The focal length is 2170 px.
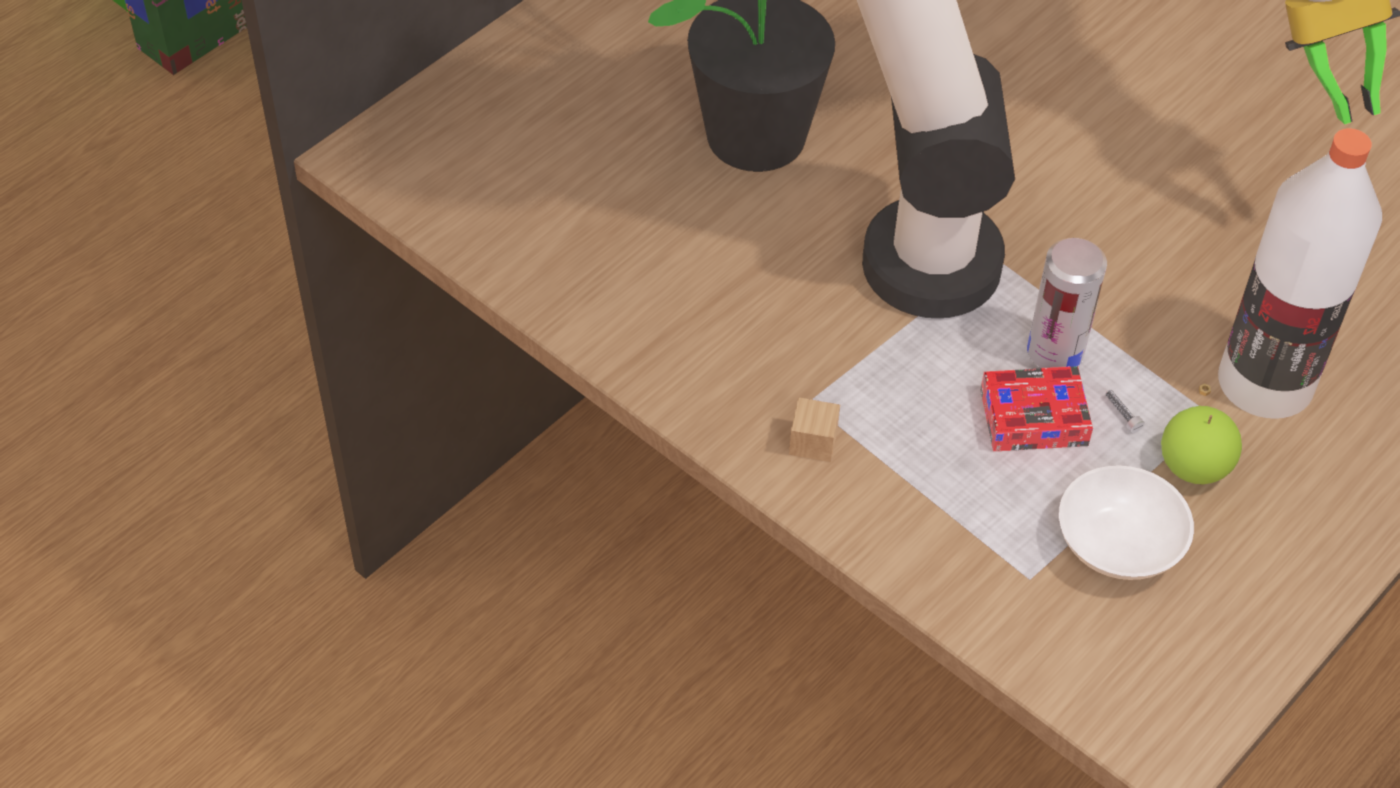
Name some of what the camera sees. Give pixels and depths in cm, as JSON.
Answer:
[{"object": "bolt", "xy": [1120, 406], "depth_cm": 195.8}, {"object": "cube", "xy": [814, 429], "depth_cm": 190.2}]

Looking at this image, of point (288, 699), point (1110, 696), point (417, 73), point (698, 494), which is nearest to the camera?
point (1110, 696)

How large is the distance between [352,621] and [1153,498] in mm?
1167

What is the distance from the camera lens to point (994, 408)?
6.337 ft

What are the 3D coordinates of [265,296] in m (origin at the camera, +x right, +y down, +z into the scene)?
(-0.603, -0.135, 3.010)

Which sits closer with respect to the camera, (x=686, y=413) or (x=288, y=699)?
(x=686, y=413)

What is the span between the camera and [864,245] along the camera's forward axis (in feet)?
6.704

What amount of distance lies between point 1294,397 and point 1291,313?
118mm

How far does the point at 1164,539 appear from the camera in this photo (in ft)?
6.142

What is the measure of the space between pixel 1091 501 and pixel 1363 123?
1.911 ft

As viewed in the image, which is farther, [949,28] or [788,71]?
[788,71]

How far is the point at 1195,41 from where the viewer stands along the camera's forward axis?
2.268m

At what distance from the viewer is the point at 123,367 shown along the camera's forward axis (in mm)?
2929

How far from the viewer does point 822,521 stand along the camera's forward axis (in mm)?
1888

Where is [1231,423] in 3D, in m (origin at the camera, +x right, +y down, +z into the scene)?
(0.462, 0.026, 1.888)

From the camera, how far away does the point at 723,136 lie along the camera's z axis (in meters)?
2.110

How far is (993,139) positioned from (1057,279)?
0.136 m

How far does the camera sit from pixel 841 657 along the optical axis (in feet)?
8.763
